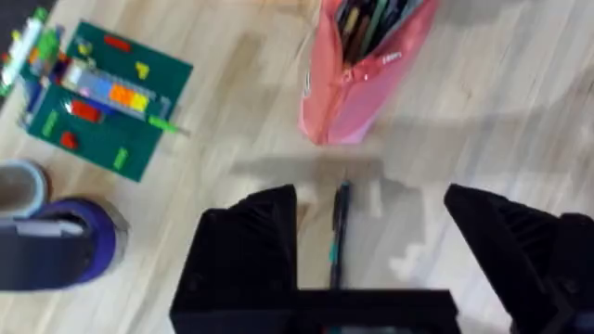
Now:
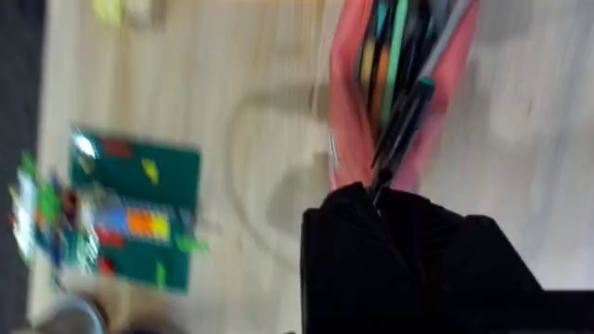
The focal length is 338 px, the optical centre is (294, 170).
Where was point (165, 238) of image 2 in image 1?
[140, 114]
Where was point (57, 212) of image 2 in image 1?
[52, 53]
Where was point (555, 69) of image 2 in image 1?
[492, 72]
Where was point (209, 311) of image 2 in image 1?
[154, 208]
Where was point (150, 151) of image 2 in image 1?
[148, 53]
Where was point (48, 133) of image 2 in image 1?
[58, 13]
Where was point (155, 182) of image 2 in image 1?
[142, 77]
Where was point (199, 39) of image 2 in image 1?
out of view
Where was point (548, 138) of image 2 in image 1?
[478, 125]
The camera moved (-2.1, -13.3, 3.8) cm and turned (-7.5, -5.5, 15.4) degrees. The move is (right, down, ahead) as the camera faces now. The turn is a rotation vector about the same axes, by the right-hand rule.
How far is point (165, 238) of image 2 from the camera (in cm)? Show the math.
Match in image 1: (140, 114)
Lens distortion: small
Without the rotation = (140, 114) rotated by (7.5, 5.5, -15.4) degrees = (160, 110)
Parallax in y = 110 - 238 = -128 px
Pixels from centre = 110 - 170 = -60 px
Depth = (focal length · move down - pixels from centre · move ahead) / parallax = (338 · (-13.3) - (-60) · 3.8) / (-128) = (-4495.4 - (-228)) / (-128) = -4267.4 / (-128) = 33.3 cm
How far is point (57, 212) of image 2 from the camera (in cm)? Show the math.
Match in image 1: (52, 53)
Lens distortion: small
Without the rotation = (52, 53) rotated by (7.5, 5.5, -15.4) degrees = (62, 75)
Parallax in y = 75 - 212 = -137 px
Pixels from centre = 75 - 170 = -95 px
Depth = (focal length · move down - pixels from centre · move ahead) / parallax = (338 · (-13.3) - (-95) · 3.8) / (-137) = (-4495.4 - (-361)) / (-137) = -4134.4 / (-137) = 30.2 cm
